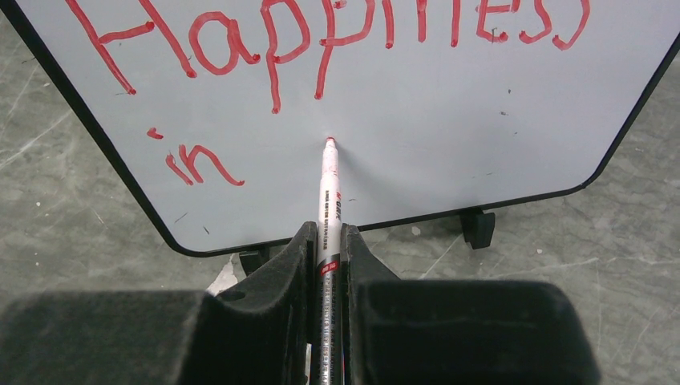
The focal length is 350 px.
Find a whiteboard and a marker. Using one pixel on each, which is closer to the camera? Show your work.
Whiteboard: pixel (483, 90), depth ≈ 17.8 cm
Marker: pixel (326, 364), depth ≈ 10.2 cm
Compare the depths: 10.2 < 17.8
Answer: marker
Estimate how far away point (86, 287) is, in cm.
24.8
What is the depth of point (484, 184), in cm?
23.0
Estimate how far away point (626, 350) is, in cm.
25.4
